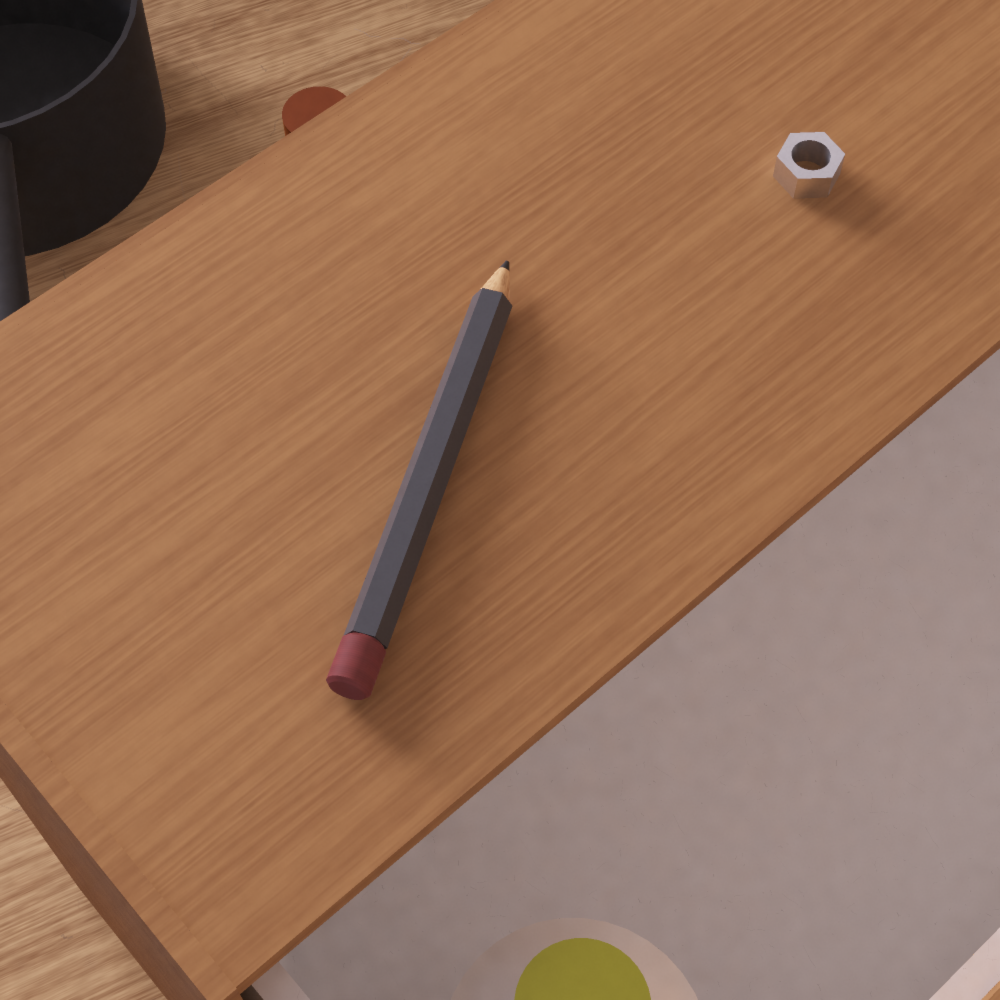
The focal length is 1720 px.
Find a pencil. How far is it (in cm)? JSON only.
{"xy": [421, 492], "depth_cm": 41.0}
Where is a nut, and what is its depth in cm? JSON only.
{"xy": [810, 152], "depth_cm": 47.1}
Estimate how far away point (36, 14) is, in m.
0.953
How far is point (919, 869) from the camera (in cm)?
54.2
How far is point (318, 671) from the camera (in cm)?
39.8
